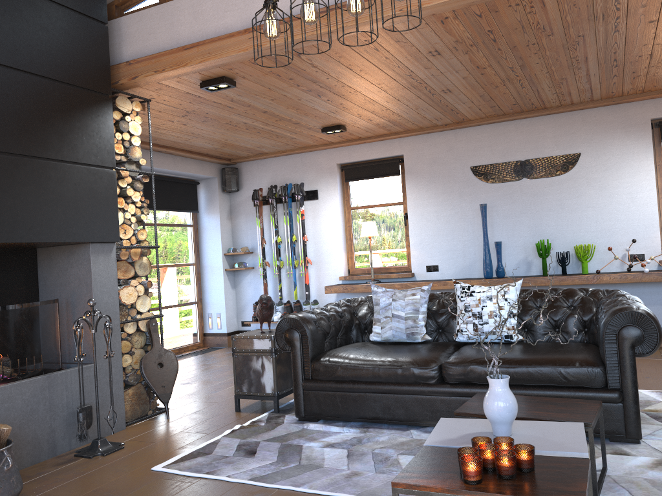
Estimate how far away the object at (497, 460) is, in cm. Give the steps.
Opposite edges: (458, 460), (534, 460)
True span ~ 28.0 cm
Span in the image = 534 - 458 = 76 px
Focal length ~ 570 px
Distance = focal length * true span / span in the image = 570 * 28.0 / 76 = 210.0 cm
